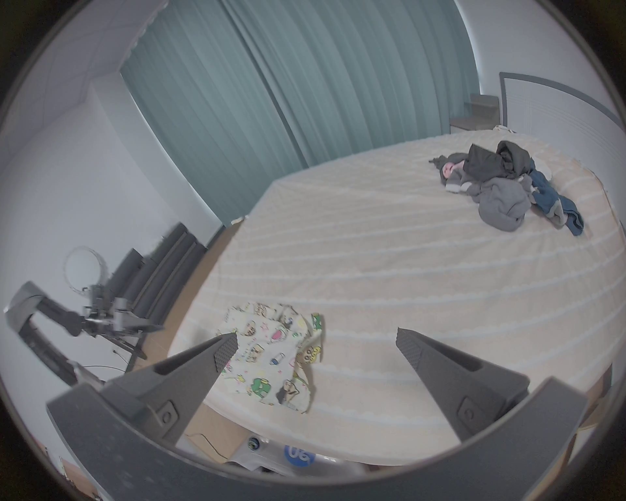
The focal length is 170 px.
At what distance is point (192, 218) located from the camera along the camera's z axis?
1.986 m

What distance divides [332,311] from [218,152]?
79.95 inches

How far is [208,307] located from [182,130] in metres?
2.073

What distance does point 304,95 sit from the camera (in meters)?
1.065

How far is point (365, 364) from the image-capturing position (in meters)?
0.281

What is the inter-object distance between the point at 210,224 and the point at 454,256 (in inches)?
105.75

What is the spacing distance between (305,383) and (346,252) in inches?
14.21

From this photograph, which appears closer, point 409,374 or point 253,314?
point 409,374

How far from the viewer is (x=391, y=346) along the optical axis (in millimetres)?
284

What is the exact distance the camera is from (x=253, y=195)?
197.5cm

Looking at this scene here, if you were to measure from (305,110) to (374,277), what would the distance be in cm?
146.2

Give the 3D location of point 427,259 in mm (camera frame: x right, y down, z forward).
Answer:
(288, 21, 373)

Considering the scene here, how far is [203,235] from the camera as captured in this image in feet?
7.060

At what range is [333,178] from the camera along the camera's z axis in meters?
0.936

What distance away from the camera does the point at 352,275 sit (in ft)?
1.450

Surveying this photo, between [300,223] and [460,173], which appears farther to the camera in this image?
[300,223]

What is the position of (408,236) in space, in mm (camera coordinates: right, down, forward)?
(277, -42, 448)

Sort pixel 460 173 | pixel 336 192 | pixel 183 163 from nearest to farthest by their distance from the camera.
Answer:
pixel 460 173 → pixel 336 192 → pixel 183 163

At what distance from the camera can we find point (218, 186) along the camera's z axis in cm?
191.7

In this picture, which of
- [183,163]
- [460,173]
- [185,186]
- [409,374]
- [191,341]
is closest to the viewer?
[409,374]

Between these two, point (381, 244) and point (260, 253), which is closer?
point (381, 244)

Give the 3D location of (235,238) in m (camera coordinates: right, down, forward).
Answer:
(-0.446, -0.070, 0.930)

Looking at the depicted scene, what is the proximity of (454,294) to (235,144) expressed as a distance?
202.4 cm
